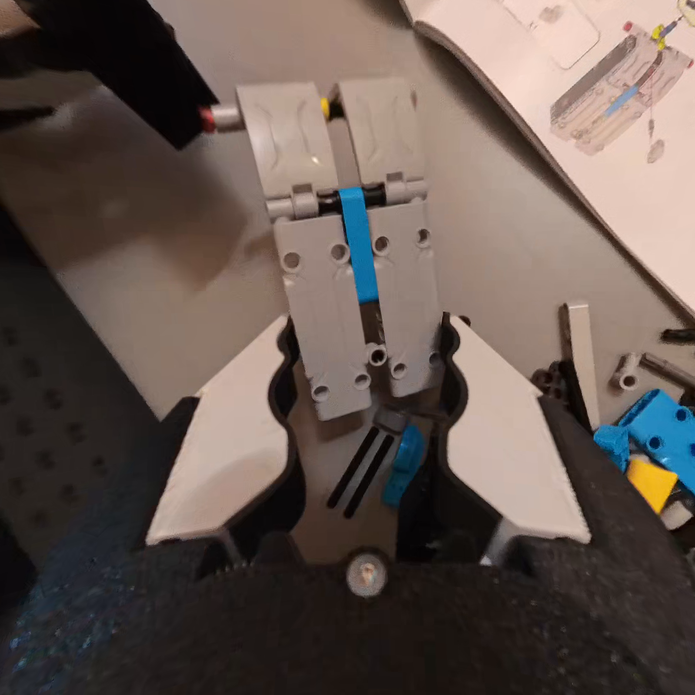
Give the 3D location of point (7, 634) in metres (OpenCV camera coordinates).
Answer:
(-0.194, 0.166, 0.215)

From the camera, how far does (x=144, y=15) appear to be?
9.6cm

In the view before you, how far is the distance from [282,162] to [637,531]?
4.89 inches

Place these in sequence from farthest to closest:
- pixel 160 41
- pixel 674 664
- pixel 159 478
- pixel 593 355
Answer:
pixel 593 355, pixel 160 41, pixel 159 478, pixel 674 664

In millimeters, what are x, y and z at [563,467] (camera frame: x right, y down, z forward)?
(45, 25, 69)

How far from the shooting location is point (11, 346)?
0.655 ft

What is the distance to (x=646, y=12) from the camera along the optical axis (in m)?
0.130

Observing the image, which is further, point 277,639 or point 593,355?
point 593,355

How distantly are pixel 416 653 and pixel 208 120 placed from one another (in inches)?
5.56

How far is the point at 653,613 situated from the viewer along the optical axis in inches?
1.85

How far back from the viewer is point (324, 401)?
129mm

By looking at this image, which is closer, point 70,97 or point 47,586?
point 47,586

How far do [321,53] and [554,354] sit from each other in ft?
0.600

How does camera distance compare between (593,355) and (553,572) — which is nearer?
(553,572)

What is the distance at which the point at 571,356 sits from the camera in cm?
14.4

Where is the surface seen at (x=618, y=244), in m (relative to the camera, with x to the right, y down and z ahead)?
(0.118, -0.045, 0.144)

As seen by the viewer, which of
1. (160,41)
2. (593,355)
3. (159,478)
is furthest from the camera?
(593,355)

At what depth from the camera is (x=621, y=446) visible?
134 millimetres

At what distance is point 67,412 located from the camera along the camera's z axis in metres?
0.193

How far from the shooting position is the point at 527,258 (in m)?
0.153

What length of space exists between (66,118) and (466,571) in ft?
0.945

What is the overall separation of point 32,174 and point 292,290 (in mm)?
208

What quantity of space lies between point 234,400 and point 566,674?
7.9cm
